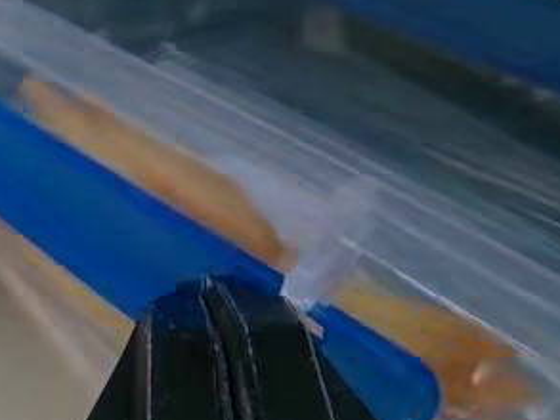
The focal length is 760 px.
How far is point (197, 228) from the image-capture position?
106 mm

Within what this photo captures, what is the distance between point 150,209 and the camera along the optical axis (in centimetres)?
11.0

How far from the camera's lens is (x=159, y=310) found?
8.0 cm

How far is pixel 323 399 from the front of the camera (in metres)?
0.07

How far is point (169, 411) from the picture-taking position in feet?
0.21

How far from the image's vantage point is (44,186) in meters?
0.12

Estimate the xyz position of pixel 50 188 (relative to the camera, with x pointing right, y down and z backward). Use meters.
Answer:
(-0.038, -0.004, -0.121)

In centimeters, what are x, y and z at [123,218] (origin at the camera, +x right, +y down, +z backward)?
(-2.4, 0.1, -11.2)

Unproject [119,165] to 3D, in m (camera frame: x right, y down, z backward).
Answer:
(-0.026, -0.007, -0.122)

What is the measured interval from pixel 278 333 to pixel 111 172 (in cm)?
5.1

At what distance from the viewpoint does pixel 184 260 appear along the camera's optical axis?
0.11 metres

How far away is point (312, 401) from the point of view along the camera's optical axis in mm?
68

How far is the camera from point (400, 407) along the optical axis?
9.1 centimetres
